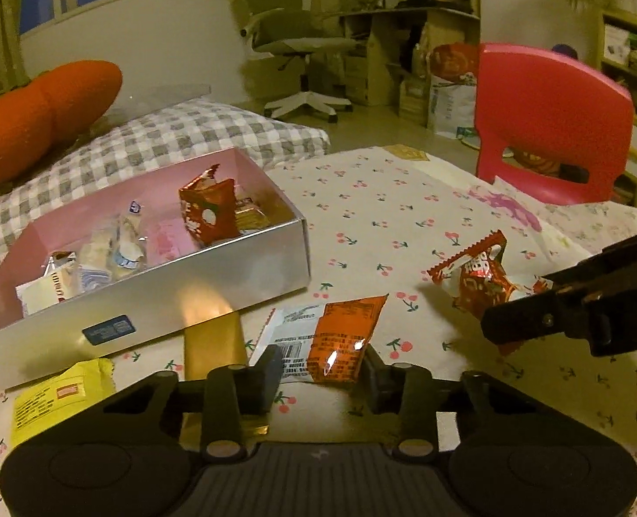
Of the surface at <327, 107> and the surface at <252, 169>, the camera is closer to the surface at <252, 169>.
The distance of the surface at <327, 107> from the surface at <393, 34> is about 33.5 inches.
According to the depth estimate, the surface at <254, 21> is 55.8 inches from the camera.
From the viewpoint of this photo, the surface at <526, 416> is 2.4 inches away.
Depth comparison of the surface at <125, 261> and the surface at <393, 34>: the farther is the surface at <393, 34>.
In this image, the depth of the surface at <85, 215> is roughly 11.1 inches.
